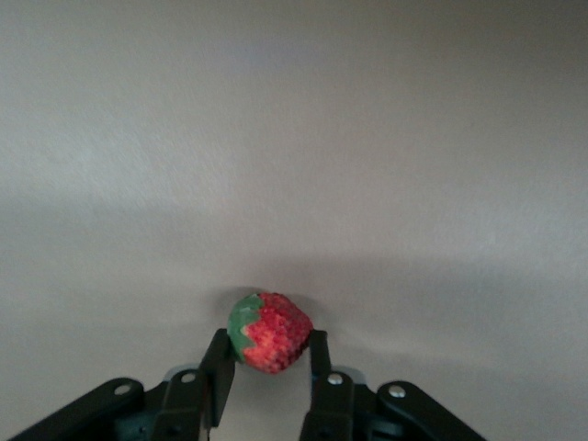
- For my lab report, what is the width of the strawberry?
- About 3.5 cm.
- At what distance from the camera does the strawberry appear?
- About 14.5 cm.
